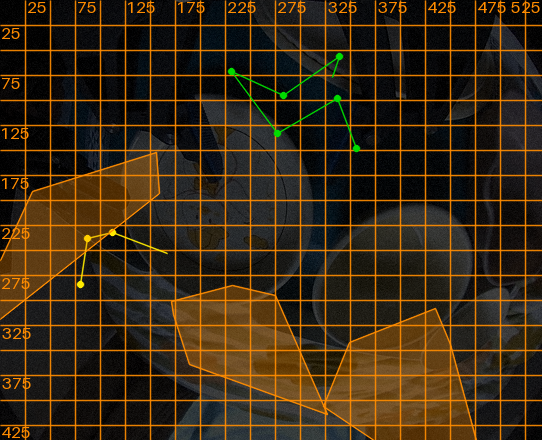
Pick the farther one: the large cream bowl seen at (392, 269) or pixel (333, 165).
That's the large cream bowl seen at (392, 269).
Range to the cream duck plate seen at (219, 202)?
17.1 cm, roughly.
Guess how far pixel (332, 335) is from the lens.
I'd estimate 13.2 cm.
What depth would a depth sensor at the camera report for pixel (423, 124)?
6.0 cm from the camera.
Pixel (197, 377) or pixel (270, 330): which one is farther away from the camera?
pixel (197, 377)
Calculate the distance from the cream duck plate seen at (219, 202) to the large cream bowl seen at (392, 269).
approx 15.8 cm
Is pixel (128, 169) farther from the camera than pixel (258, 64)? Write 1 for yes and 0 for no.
1
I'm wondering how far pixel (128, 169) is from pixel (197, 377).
Around 80.9 cm, point to point.
